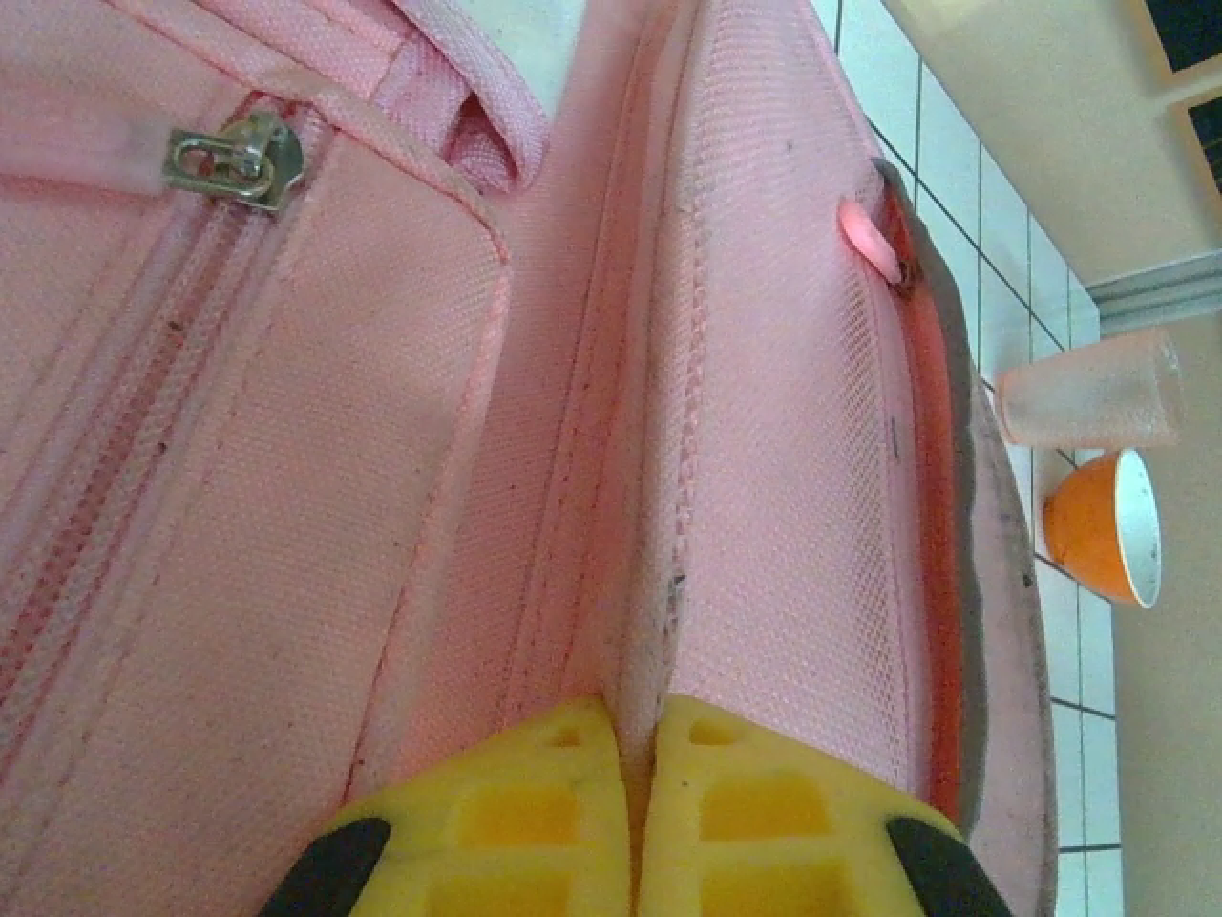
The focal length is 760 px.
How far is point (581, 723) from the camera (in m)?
0.083
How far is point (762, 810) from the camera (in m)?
0.071
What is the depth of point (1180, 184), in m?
0.641
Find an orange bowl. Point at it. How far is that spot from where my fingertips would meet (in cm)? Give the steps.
Where the fingertips would meet: pixel (618, 737), depth ~ 9.4 cm
Orange bowl: pixel (1100, 516), depth ~ 52.3 cm
Forward = object depth - fingertip depth = 52.3 - 9.4 = 42.9 cm
Right of the fingertips ~ 34.3 cm
Down from the fingertips ~ 0.4 cm
Distance = sqrt(forward**2 + right**2 + down**2) = sqrt(42.9**2 + 34.3**2 + 0.4**2) = 54.9 cm
